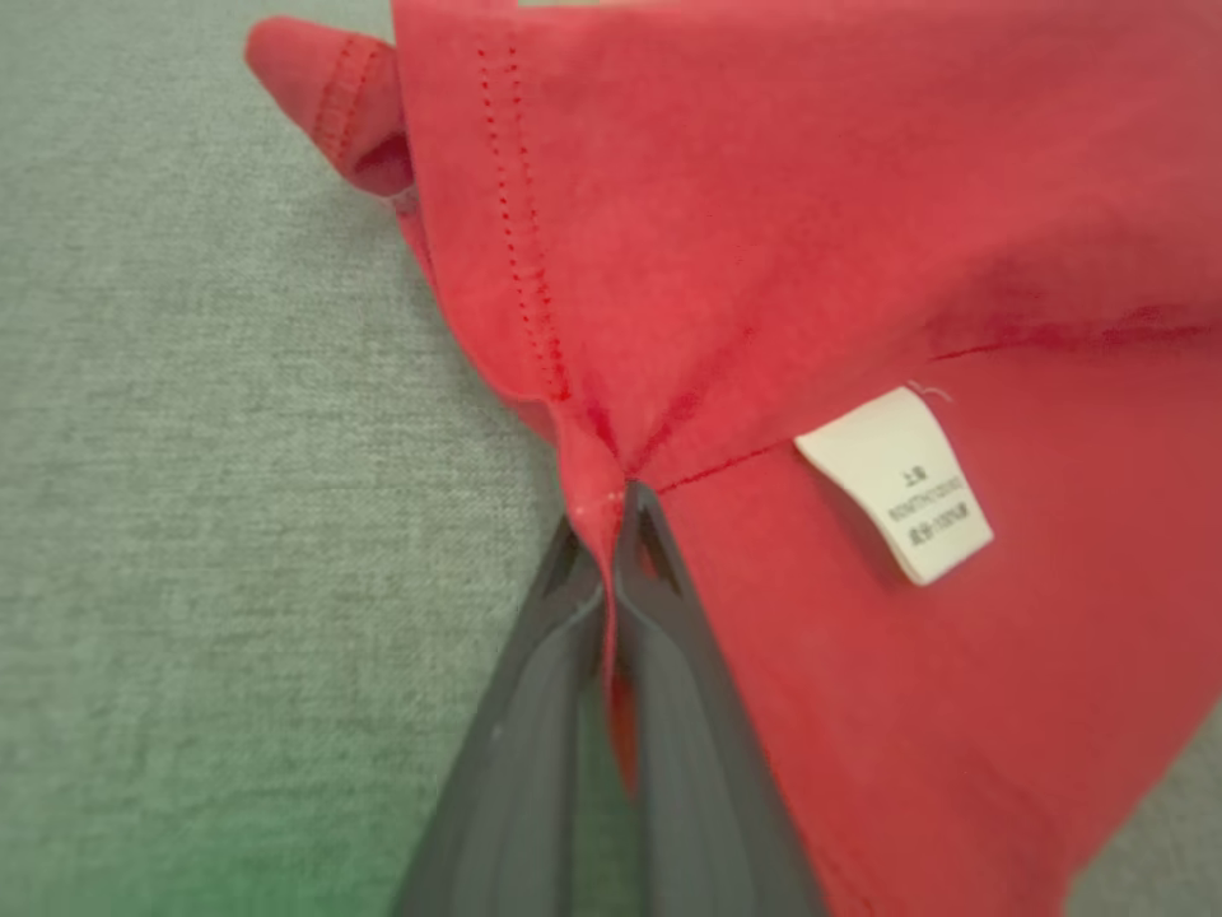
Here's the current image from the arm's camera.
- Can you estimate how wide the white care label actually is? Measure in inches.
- 1.3 inches, roughly.
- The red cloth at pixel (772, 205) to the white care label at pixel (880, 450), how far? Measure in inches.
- My estimate is 2.0 inches.
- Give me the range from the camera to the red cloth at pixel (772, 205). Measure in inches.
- 4.6 inches from the camera.
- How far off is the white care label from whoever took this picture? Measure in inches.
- That's 4.5 inches.
